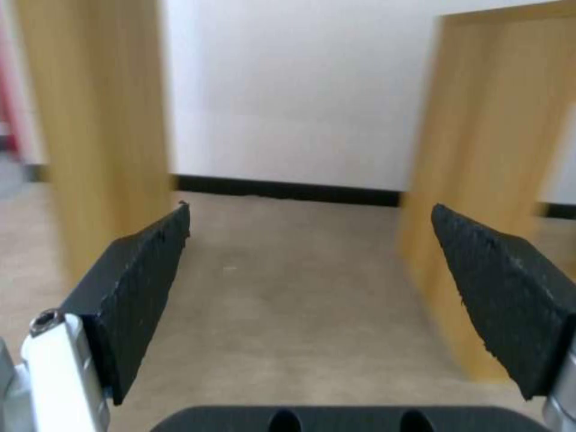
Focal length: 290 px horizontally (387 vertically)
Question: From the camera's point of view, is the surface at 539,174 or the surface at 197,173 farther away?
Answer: the surface at 197,173

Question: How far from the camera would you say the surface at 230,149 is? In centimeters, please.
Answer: 105.0 centimeters

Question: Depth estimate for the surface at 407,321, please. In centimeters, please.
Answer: 67.5 centimeters

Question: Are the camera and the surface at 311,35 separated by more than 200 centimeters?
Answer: no

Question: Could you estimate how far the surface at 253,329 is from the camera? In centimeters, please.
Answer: 61.8 centimeters

